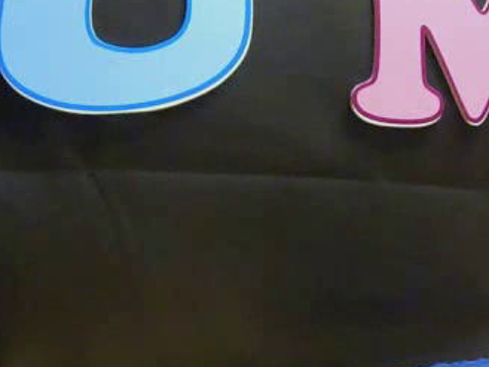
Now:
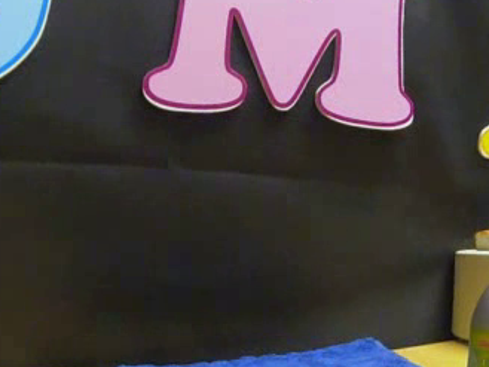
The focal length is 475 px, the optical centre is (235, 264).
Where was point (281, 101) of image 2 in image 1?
[473, 116]
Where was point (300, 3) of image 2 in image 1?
[479, 21]
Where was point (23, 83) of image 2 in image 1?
[225, 95]
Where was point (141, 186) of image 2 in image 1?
[352, 197]
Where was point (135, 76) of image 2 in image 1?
[342, 91]
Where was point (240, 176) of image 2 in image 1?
[439, 188]
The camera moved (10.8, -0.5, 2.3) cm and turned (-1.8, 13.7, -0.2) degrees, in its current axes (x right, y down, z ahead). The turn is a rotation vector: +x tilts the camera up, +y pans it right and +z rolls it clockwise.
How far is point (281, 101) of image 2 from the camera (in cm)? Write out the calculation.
Same point in image 1: (473, 116)
Lens distortion: too large to triangulate
Estimated depth ~ 52.4 cm
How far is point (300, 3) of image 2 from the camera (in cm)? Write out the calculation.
Same point in image 1: (479, 21)
Lens distortion: too large to triangulate
Estimated depth ~ 48.9 cm
